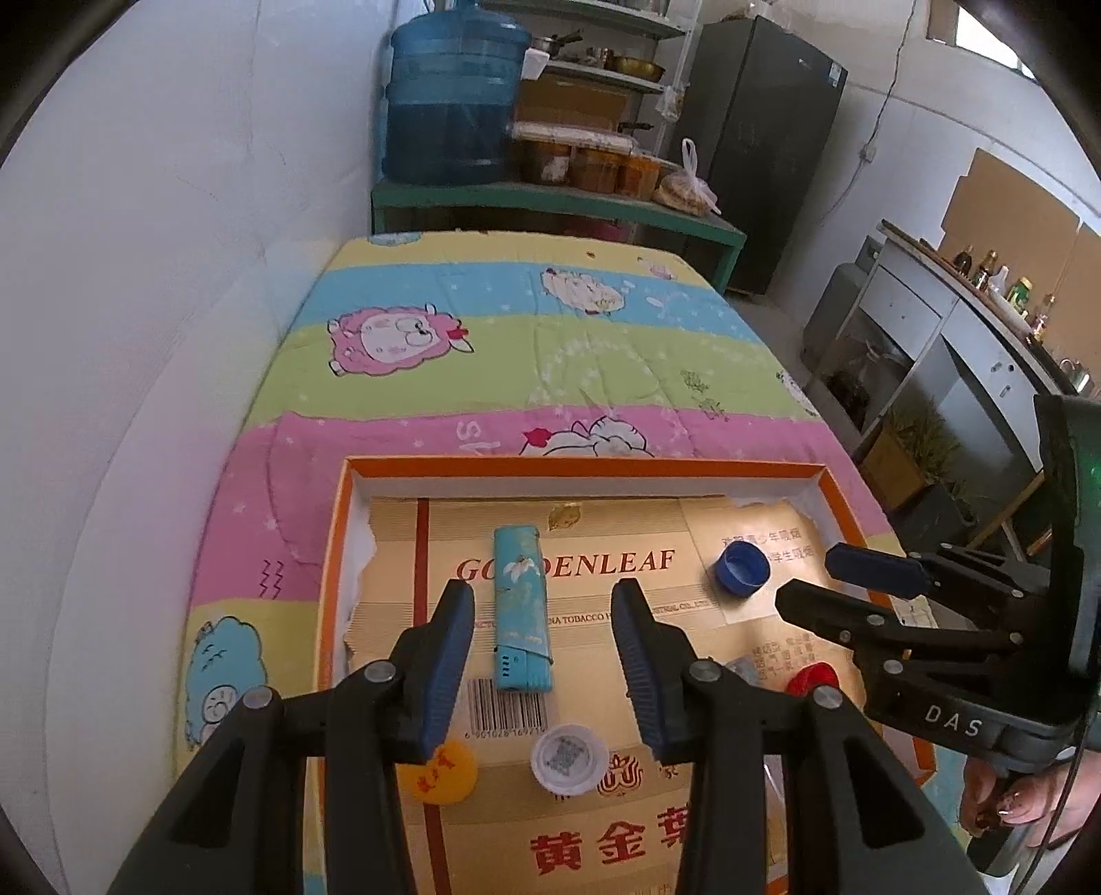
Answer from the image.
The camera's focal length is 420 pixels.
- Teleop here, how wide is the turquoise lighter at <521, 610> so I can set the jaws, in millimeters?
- 23 millimeters
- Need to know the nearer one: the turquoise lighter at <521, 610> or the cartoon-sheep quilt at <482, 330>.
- The turquoise lighter
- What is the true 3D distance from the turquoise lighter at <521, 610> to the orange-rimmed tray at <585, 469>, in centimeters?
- 8.3 centimeters
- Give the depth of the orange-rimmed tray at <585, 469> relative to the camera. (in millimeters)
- 220 millimeters
